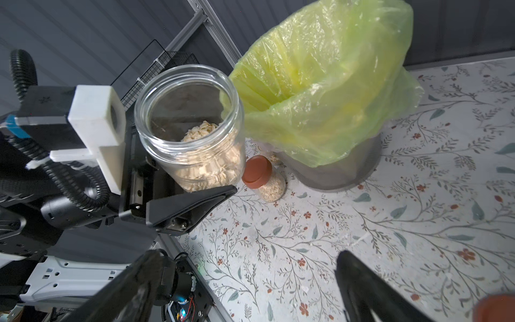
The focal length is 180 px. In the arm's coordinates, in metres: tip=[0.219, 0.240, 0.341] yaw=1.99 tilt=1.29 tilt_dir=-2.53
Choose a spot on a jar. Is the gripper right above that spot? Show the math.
Jar: pixel (179, 98)
Going straight down, the gripper lands at: (363, 319)
Gap right in the picture: about -0.043 m
Gap up in the picture: about 0.120 m
Picture right, in the arm's axes = (cos(yaw), sin(yaw)) = (cos(1.99), sin(1.99)) = (-0.407, 0.913)
Picture up, in the arm's axes = (-sin(yaw), cos(yaw)) = (-0.913, -0.407)
Move = gap right * picture right + gap up * picture up = -0.043 * (-0.407, 0.913) + 0.120 * (-0.913, -0.407) = (-0.092, -0.088) m
Goal = tip + move = (0.219, 0.240) + (-0.092, -0.088) = (0.127, 0.152) m
Length of the move = sqrt((-0.092)^2 + (-0.088)^2) = 0.127 m
Lined up (within 0.02 m)? 0.127 >= 0.02, so no
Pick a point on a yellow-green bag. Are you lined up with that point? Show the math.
Yellow-green bag: pixel (292, 74)
Going straight down, the gripper lands at: (363, 319)
Gap right in the picture: about 0.040 m, ignoring height (the point only appears left of the landing spot because of the viewpoint)
Gap up in the picture: about 0.378 m
Picture right, in the arm's axes = (cos(yaw), sin(yaw)) = (cos(1.99), sin(1.99)) = (-0.407, 0.913)
Picture up, in the arm's axes = (-sin(yaw), cos(yaw)) = (-0.913, -0.407)
Move = gap right * picture right + gap up * picture up = 0.040 * (-0.407, 0.913) + 0.378 * (-0.913, -0.407) = (-0.361, -0.117) m
Goal = tip + move = (0.219, 0.240) + (-0.361, -0.117) = (-0.142, 0.123) m
Length of the move = sqrt((-0.361)^2 + (-0.117)^2) = 0.379 m
Lined up (within 0.02 m)? 0.379 >= 0.02, so no
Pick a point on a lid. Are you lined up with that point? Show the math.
Lid: pixel (258, 168)
Going straight down, the gripper lands at: (363, 319)
Gap right in the picture: about -0.116 m
Gap up in the picture: about 0.266 m
Picture right, in the arm's axes = (cos(yaw), sin(yaw)) = (cos(1.99), sin(1.99)) = (-0.407, 0.913)
Picture up, in the arm's axes = (-sin(yaw), cos(yaw)) = (-0.913, -0.407)
Move = gap right * picture right + gap up * picture up = -0.116 * (-0.407, 0.913) + 0.266 * (-0.913, -0.407) = (-0.196, -0.214) m
Goal = tip + move = (0.219, 0.240) + (-0.196, -0.214) = (0.023, 0.026) m
Length of the move = sqrt((-0.196)^2 + (-0.214)^2) = 0.290 m
Lined up (within 0.02 m)? 0.290 >= 0.02, so no
